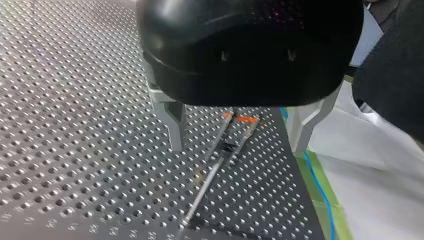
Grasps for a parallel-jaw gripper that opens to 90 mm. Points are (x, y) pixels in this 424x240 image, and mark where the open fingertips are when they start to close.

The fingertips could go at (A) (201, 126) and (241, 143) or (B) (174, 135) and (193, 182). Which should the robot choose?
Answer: A

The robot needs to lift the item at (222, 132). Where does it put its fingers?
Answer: [[216, 120], [236, 157]]

